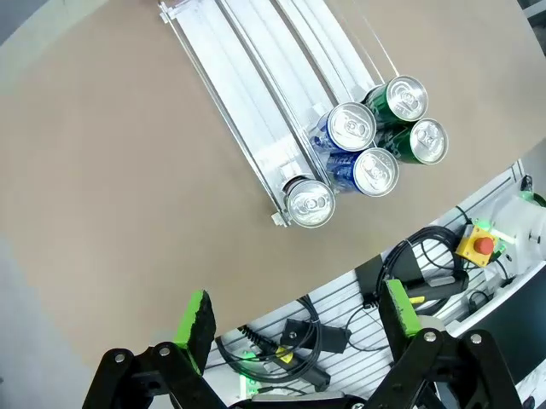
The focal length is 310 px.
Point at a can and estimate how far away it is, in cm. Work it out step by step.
Pixel: (368, 172)
Endpoints: (360, 153), (366, 194)
Apparent span = sqrt((366 - 360)**2 + (194 - 153)**2) = 41 px
Actual span ~ 4.8 cm
Distance from the camera = focal length * actual span / apparent span = 310 * 4.8 / 41 = 36.3 cm
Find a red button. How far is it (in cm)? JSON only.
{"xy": [484, 244], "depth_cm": 57.2}
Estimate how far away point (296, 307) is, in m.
0.65
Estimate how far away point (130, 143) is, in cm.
43.9
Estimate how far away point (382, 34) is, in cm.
45.9
